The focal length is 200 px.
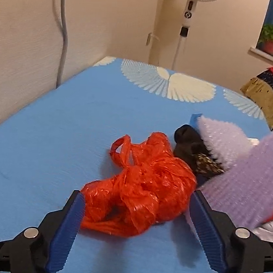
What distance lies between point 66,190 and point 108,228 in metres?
0.07

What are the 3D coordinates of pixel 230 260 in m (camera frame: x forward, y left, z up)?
(0.060, -0.036, -0.046)

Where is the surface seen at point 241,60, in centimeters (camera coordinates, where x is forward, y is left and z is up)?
(136.8, -83.0, 60.9)

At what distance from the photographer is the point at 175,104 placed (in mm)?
418

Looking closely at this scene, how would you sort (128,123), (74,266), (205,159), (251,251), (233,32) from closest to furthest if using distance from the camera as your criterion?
(251,251) < (74,266) < (205,159) < (128,123) < (233,32)

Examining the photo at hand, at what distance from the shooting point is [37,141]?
9.20 inches

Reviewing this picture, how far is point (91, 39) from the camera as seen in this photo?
45.0 centimetres

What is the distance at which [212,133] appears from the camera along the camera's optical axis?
0.22 metres

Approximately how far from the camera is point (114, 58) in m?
0.57

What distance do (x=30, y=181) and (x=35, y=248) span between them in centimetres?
13.8

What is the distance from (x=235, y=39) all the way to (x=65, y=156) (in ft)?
5.08

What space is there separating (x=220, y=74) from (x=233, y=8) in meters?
0.56

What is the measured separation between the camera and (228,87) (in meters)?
1.51

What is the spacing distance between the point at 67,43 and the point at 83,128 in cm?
19.1

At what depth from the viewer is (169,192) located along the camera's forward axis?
16.6 centimetres

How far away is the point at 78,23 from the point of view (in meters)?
0.36

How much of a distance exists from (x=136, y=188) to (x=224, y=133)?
0.14 metres

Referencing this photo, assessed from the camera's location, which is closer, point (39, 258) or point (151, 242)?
point (39, 258)

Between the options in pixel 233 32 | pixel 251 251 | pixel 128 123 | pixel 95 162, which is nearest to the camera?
pixel 251 251

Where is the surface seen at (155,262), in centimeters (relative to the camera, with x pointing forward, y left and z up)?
(14.6, -1.6, -10.6)

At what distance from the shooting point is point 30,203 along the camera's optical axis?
0.17 m

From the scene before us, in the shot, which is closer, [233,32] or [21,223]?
[21,223]

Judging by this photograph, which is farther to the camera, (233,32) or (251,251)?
(233,32)
